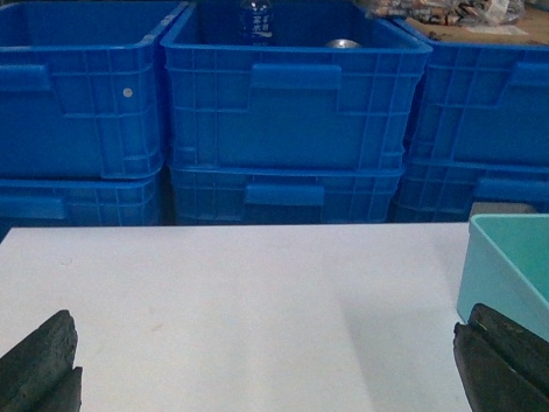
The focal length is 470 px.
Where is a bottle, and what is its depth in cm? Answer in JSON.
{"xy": [255, 14], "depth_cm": 82.7}
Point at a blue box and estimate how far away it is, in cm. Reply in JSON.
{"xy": [42, 90], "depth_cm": 51.9}
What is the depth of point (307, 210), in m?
0.65
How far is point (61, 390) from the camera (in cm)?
9.3
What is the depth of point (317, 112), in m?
0.58
